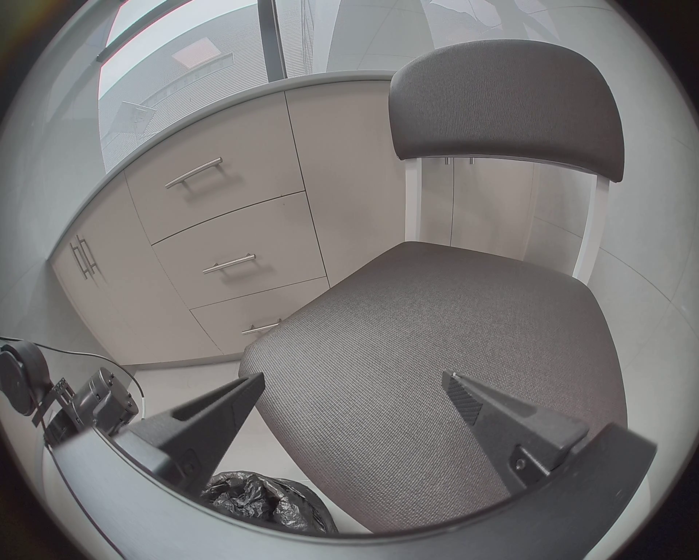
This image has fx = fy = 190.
Euclidean distance the spot at [395, 413] to the spot at [332, 178] (mm) = 419
greater camera distance (the spot at [395, 413], the spot at [432, 136]) = spot at [432, 136]
the spot at [282, 363] z distance from camera (mm) = 155
